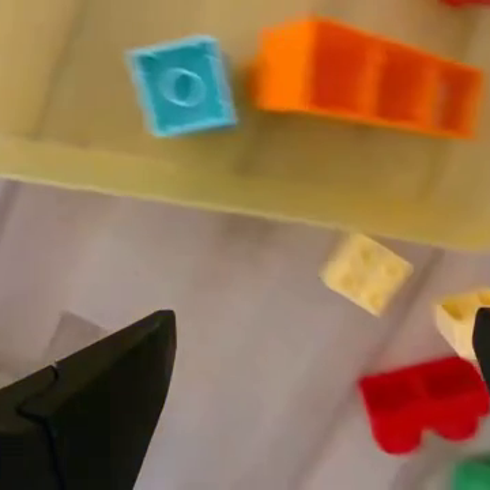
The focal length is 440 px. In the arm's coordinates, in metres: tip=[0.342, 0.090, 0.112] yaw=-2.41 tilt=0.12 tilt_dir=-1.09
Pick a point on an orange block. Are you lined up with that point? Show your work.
Orange block: at (366, 79)
Where the gripper would land: (301, 229)
Offset right in the image ≈ 0.023 m
Offset up in the image ≈ 0.068 m
Image right, in the arm's axes = (cos(yaw), sin(yaw)) = (cos(-2.41), sin(-2.41)) = (-0.744, -0.668)
Image up, in the arm's axes = (-sin(yaw), cos(yaw)) = (0.668, -0.744)
Move = offset right * image right + offset up * image up = 0.023 * (-0.744, -0.668) + 0.068 * (0.668, -0.744) = (0.028, -0.066) m
Target = tip + move = (0.342, 0.090) + (0.028, -0.066) = (0.370, 0.024) m
Length of the move = sqrt(0.028^2 + (-0.066)^2) = 0.072 m
Lined up (within 0.02 m)? 0.072 >= 0.02, so no
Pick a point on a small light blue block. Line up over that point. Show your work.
Small light blue block: at (180, 86)
Where the gripper would land: (301, 229)
Offset right in the image ≈ -0.051 m
Offset up in the image ≈ 0.066 m
Image right, in the arm's axes = (cos(yaw), sin(yaw)) = (cos(-2.41), sin(-2.41)) = (-0.744, -0.668)
Image up, in the arm's axes = (-sin(yaw), cos(yaw)) = (0.668, -0.744)
Move = offset right * image right + offset up * image up = -0.051 * (-0.744, -0.668) + 0.066 * (0.668, -0.744) = (0.082, -0.015) m
Target = tip + move = (0.342, 0.090) + (0.082, -0.015) = (0.424, 0.075) m
Length of the move = sqrt(0.082^2 + (-0.015)^2) = 0.083 m
Lined up to begin with (within 0.02 m)? 0.083 >= 0.02, so no
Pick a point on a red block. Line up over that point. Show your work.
Red block: at (425, 403)
Where the gripper would land: (301, 229)
Offset right in the image ≈ 0.062 m
Offset up in the image ≈ -0.085 m
Image right, in the arm's axes = (cos(yaw), sin(yaw)) = (cos(-2.41), sin(-2.41)) = (-0.744, -0.668)
Image up, in the arm's axes = (-sin(yaw), cos(yaw)) = (0.668, -0.744)
Move = offset right * image right + offset up * image up = 0.062 * (-0.744, -0.668) + (-0.085) * (0.668, -0.744) = (-0.103, 0.022) m
Target = tip + move = (0.342, 0.090) + (-0.103, 0.022) = (0.239, 0.112) m
Length of the move = sqrt((-0.103)^2 + 0.022^2) = 0.105 m
Lined up to begin with (within 0.02 m)? 0.105 >= 0.02, so no
